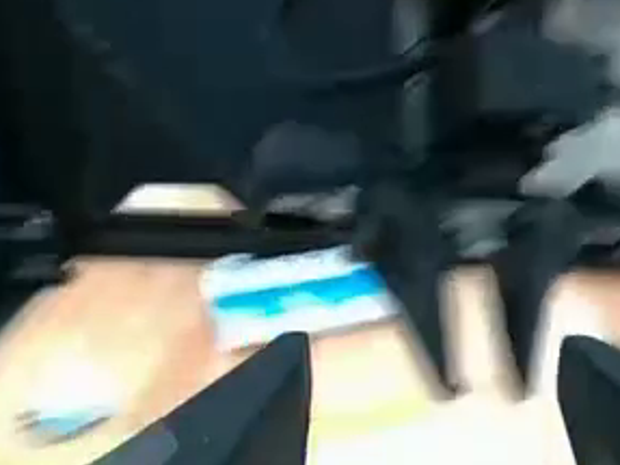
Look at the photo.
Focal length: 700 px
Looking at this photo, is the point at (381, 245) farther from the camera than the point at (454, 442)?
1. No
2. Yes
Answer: 1.
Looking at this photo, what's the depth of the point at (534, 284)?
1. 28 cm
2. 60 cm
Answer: 1.
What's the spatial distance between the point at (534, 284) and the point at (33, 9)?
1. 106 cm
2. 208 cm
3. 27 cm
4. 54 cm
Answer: 4.
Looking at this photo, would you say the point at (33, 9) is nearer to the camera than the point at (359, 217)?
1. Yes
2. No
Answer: 2.
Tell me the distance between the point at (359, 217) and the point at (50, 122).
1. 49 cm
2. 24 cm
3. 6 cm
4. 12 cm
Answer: 1.
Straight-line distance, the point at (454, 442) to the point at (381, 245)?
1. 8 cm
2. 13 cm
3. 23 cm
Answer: 3.
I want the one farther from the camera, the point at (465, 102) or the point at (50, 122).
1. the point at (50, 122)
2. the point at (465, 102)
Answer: 1.
